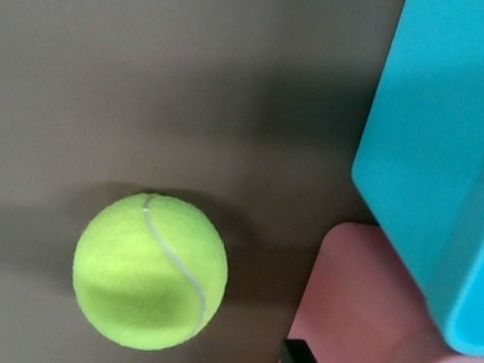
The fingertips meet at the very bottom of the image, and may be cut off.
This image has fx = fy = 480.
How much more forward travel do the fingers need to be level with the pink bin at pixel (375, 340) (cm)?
Roughly 1.0 cm ahead of the tips.

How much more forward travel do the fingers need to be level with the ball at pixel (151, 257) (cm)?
Roughly 2.6 cm ahead of the tips.

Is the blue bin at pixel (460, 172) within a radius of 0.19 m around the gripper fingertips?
Yep.

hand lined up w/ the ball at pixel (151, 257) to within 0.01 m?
Nope.

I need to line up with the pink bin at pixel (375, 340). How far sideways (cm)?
Approximately 8.4 cm right.

